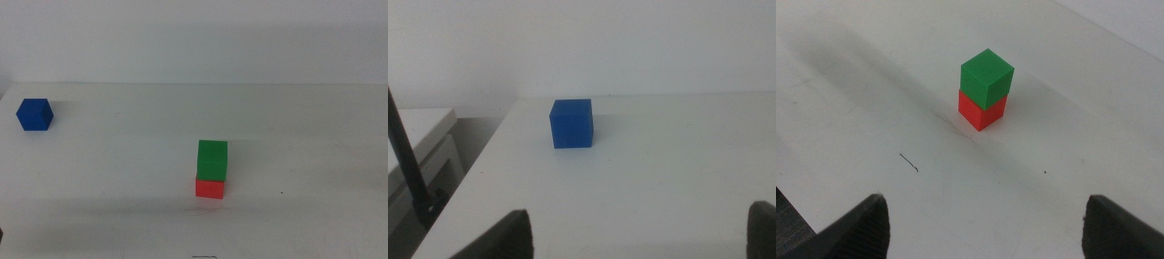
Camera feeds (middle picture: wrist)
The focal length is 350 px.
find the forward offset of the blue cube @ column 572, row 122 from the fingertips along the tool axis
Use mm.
Roughly 349 millimetres.
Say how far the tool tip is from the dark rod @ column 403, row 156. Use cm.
The fingertips are 44 centimetres from the dark rod @ column 403, row 156.
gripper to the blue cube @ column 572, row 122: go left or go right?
From what I can see, left.
